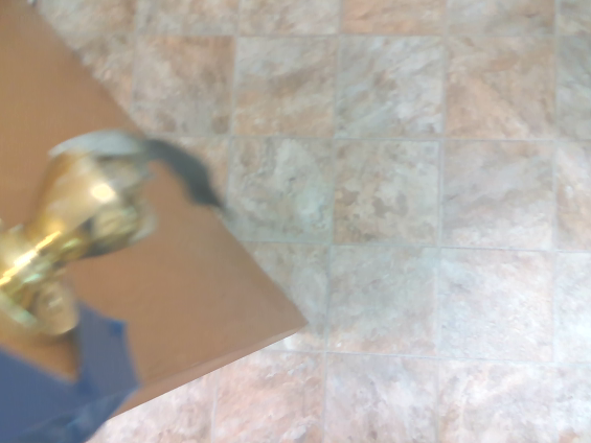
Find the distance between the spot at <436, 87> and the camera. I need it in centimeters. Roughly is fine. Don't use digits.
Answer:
one hundred twenty-one centimetres
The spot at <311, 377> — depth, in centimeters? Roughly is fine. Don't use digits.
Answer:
one hundred fifteen centimetres
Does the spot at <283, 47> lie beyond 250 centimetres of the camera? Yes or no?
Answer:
no
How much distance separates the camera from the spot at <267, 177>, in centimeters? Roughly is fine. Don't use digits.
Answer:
one hundred twenty-two centimetres
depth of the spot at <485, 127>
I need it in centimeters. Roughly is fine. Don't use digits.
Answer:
one hundred twenty centimetres
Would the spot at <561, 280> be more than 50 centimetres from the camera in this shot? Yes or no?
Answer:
yes
